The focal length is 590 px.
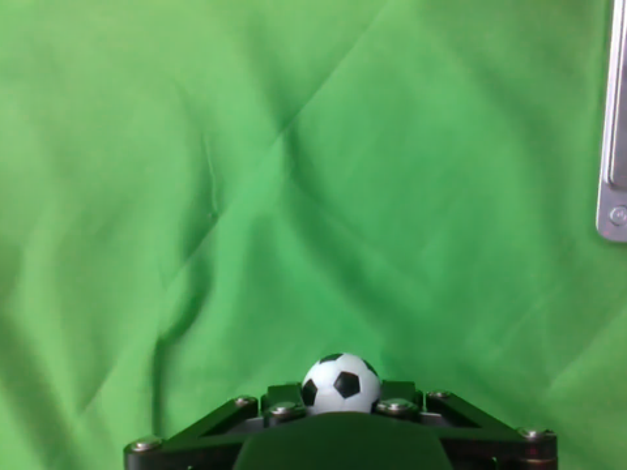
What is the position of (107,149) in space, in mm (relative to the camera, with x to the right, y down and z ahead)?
(-104, -43, 306)

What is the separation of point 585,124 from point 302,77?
0.450 feet

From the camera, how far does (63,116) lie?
1.010 feet

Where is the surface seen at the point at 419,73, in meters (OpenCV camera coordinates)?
(0.051, -0.077, 0.280)

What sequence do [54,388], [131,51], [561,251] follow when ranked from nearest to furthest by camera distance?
[561,251] < [131,51] < [54,388]

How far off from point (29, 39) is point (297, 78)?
0.137 m

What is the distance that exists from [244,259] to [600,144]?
0.180 meters

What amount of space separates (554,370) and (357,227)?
0.390 ft

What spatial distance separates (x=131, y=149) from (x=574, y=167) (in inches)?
8.58

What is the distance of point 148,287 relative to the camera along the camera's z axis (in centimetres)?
30.9

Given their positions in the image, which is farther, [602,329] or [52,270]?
[52,270]

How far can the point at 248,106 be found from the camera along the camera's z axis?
0.964 feet

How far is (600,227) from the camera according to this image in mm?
267

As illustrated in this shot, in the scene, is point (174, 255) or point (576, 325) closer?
point (576, 325)

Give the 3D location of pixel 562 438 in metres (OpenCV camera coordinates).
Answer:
(0.122, 0.100, 0.284)

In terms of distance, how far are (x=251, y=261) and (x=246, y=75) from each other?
0.303 ft

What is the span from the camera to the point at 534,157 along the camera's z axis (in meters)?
0.276

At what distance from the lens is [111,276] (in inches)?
12.26

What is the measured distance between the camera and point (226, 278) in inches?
11.92

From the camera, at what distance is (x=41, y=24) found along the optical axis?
30.5 centimetres

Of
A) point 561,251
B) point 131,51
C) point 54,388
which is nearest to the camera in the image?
point 561,251

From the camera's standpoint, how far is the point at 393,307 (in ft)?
0.958
